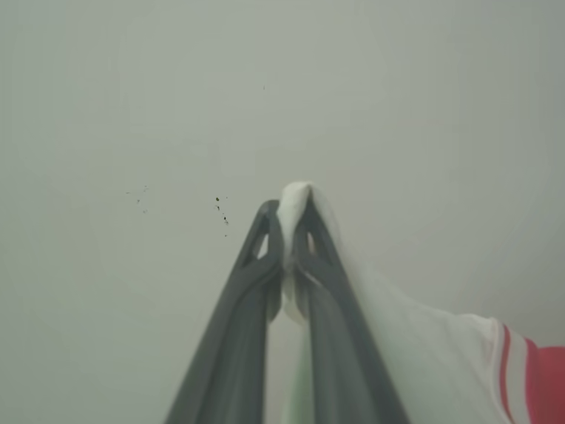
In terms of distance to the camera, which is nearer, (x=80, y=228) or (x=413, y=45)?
(x=80, y=228)

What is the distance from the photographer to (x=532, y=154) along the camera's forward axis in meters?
0.495

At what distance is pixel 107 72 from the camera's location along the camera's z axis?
0.476 meters

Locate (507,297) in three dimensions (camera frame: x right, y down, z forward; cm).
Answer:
(31.1, 11.9, 48.8)

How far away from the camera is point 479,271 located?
481 millimetres

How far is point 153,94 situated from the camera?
470mm

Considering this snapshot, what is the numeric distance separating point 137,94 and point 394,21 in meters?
0.385

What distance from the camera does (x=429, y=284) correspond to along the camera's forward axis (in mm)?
470

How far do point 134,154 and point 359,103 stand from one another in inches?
11.81

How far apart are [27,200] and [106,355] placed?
0.671 ft

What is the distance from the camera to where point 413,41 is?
0.504 metres

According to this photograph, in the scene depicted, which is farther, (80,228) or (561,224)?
(561,224)

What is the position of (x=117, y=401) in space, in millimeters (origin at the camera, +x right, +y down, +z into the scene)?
(-181, 208, 416)

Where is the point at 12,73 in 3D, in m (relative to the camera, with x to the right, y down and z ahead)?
(-0.361, -0.185, 0.476)

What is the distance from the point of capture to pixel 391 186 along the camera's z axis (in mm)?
473

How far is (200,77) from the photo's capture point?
1.571 ft

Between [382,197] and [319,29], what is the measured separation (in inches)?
10.38

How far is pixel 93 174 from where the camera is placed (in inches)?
17.63

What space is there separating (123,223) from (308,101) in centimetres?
27.8

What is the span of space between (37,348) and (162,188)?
0.218 metres
